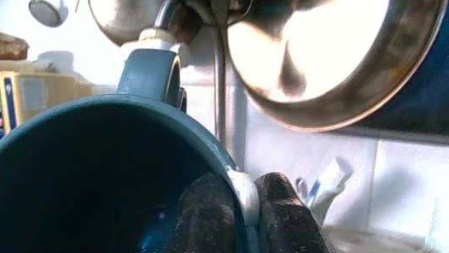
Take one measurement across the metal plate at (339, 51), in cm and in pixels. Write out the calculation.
Physical span ≈ 23.1 cm
Edge pixels: (230, 51), (428, 51)
Span in pixels = 428 - 230 = 198 px
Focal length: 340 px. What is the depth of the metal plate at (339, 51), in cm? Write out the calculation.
Depth = focal length · physical span / span in pixels = 340 · 23.1 / 198 = 39.7 cm
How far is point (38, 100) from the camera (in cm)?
55.6
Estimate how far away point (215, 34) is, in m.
0.49
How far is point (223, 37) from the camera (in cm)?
48.2
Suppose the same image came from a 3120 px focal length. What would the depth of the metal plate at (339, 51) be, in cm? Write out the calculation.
Depth = focal length · physical span / span in pixels = 3120 · 23.1 / 198 = 364.0 cm
